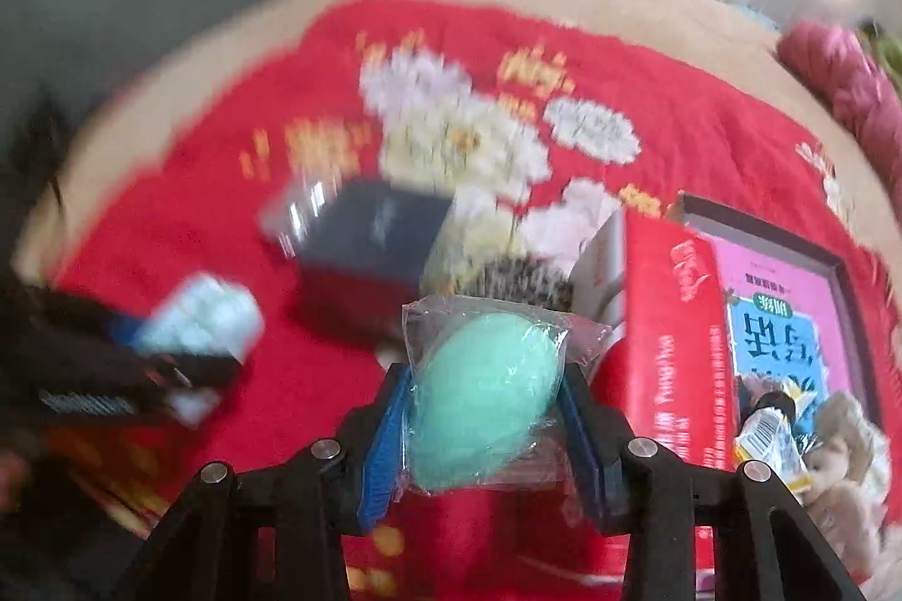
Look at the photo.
<question>To pick up the green sponge @ column 483, row 388, how wide is it across?</question>
<answer>Close to 3.5cm.</answer>
<question>nearer the camera? the box @ column 363, row 254 or the green sponge @ column 483, row 388</question>
<answer>The green sponge.</answer>
